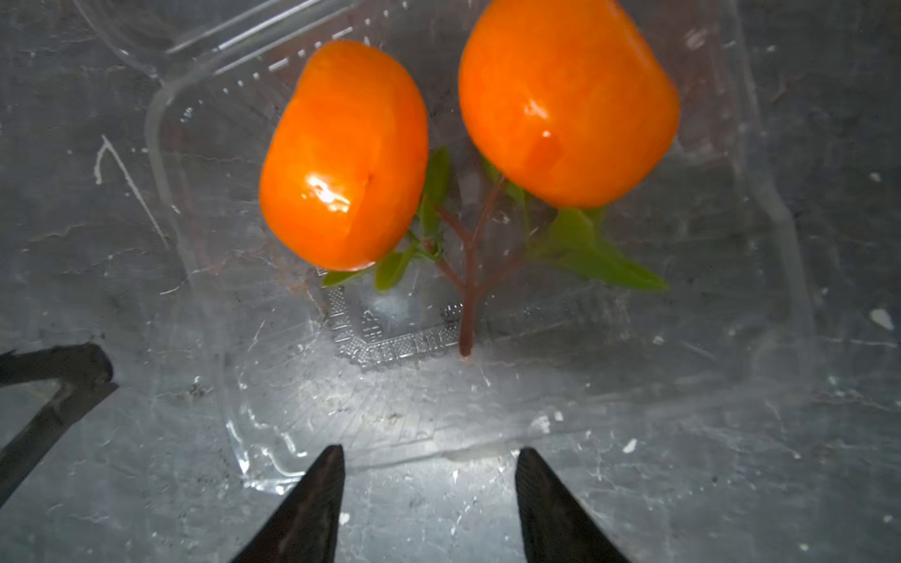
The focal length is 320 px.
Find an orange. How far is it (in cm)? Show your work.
Position in the image: (342, 180)
Edge pixels: (276, 129), (422, 187)
Size in pixels = √((422 − 276)² + (187 − 129)²) = 157 px
Physical size ≈ 4.3 cm
Distance = focal length × physical size / size in pixels = 320 × 4.3 / 157 = 8.8 cm
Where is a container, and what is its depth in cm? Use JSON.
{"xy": [339, 364], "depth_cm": 15.7}
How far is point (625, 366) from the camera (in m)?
0.136
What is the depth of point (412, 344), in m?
0.150
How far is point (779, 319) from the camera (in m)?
0.126
